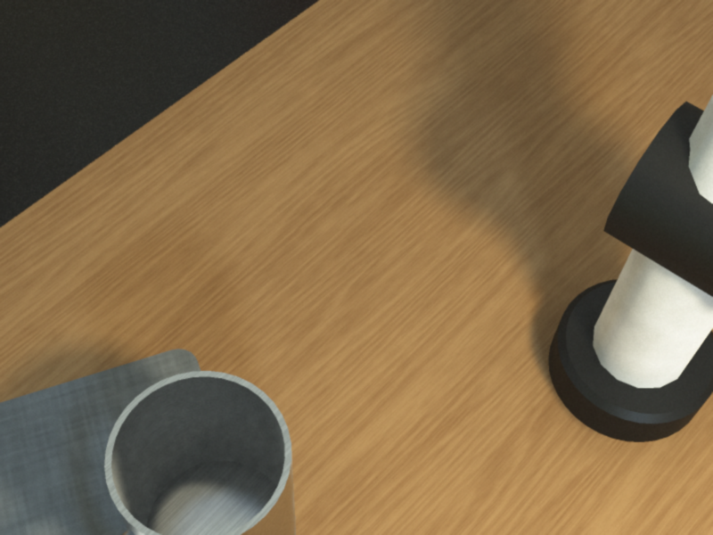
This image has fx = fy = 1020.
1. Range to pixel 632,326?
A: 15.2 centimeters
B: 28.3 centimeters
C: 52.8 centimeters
C
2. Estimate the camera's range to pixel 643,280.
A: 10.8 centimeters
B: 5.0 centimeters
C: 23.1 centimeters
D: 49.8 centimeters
D
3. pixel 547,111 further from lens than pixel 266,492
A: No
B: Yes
B
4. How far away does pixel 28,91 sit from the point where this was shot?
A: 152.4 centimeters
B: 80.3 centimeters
A
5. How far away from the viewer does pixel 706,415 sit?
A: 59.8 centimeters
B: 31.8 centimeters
A
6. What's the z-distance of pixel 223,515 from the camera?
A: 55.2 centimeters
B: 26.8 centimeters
A
